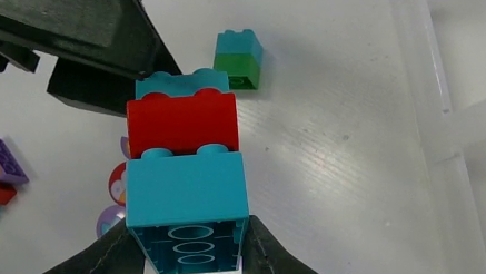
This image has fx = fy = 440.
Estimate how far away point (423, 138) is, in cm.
29.8
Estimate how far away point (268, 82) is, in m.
0.374
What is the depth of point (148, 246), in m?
0.134
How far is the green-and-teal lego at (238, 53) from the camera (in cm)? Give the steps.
Actual size ~ 4.7 cm
Endpoints: (238, 31), (238, 89)
Size in the image = 89 - 31 = 58 px
Depth = focal length * actual size / size in the image = 440 * 4.7 / 58 = 35.7 cm
